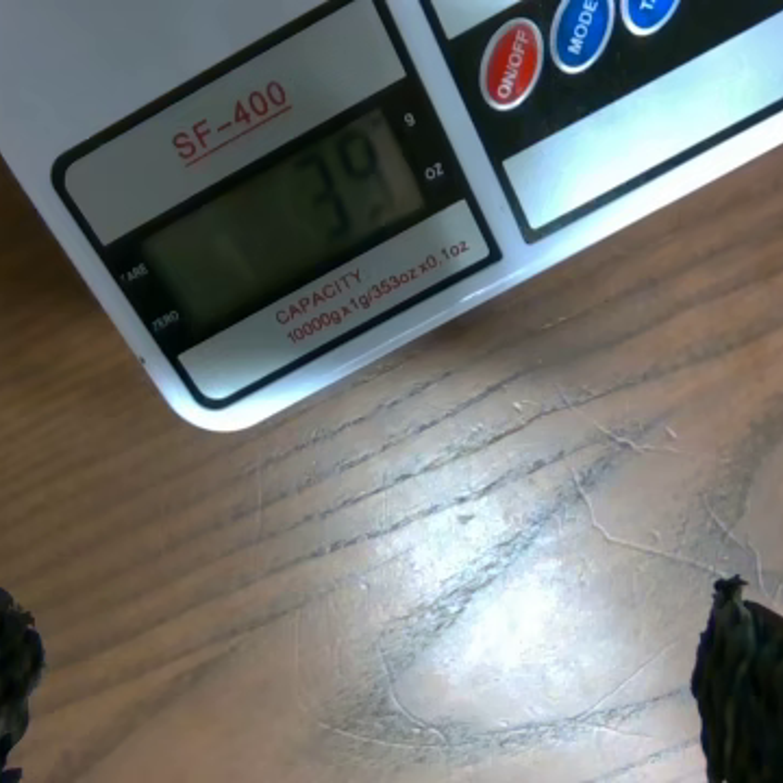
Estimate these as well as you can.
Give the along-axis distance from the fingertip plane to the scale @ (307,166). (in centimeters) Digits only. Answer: 6.6
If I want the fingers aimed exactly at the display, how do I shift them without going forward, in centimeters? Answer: left: 2.2, up: 3.8
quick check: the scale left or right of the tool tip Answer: left
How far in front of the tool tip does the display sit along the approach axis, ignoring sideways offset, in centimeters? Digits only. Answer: 6.4
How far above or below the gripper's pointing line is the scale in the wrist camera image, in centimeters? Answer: up: 5.2
